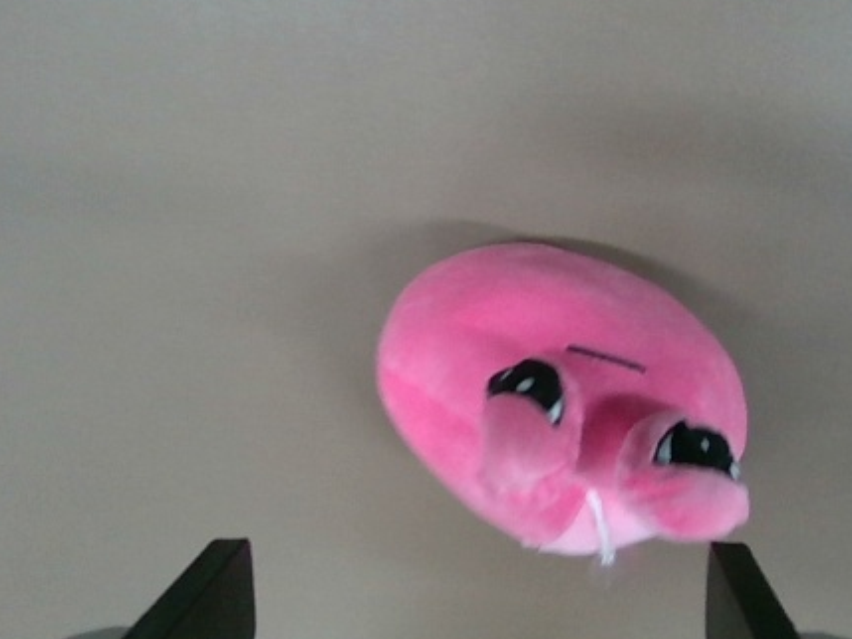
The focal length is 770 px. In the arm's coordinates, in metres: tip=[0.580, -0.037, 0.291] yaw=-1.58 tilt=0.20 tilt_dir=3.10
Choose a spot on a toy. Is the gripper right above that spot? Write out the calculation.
Toy: pixel (561, 395)
Spot straight below the gripper: (507, 319)
Offset right in the image ≈ 0.021 m
Offset up in the image ≈ -0.015 m
Image right, in the arm's axes = (cos(yaw), sin(yaw)) = (cos(-1.58), sin(-1.58)) = (-0.009, -1.000)
Image up, in the arm's axes = (-sin(yaw), cos(yaw)) = (1.000, -0.009)
Move = offset right · image right + offset up · image up = 0.021 · (-0.009, -1.000) + (-0.015) · (1.000, -0.009) = (-0.015, -0.021) m
New position = tip + move = (0.580, -0.037) + (-0.015, -0.021) = (0.565, -0.058) m
Length of the move = √((-0.015)² + (-0.021)²) = 0.026 m
Lined up (within 0.02 m)? 0.026 ≥ 0.02, so no
